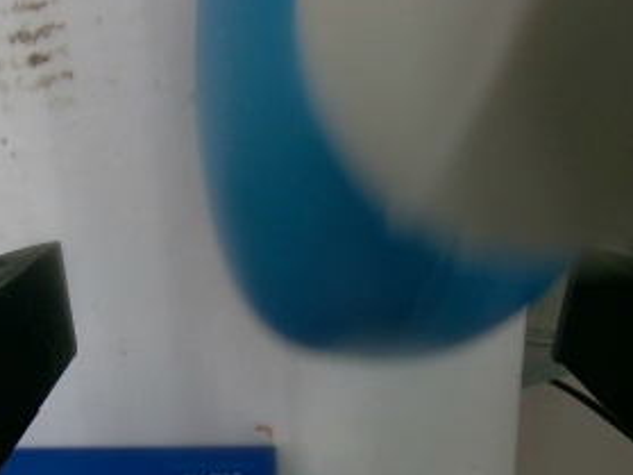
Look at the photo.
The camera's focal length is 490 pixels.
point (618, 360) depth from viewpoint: 3.4 inches
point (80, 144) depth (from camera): 9.4 inches
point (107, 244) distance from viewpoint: 9.9 inches
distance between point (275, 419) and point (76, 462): 4.7 inches
